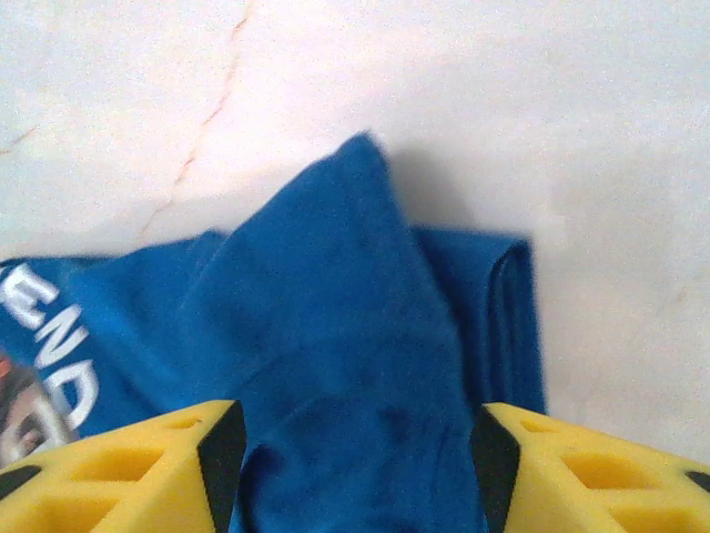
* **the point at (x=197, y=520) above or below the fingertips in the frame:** below
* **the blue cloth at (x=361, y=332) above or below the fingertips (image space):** above
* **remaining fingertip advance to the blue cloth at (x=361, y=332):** 0.037 metres
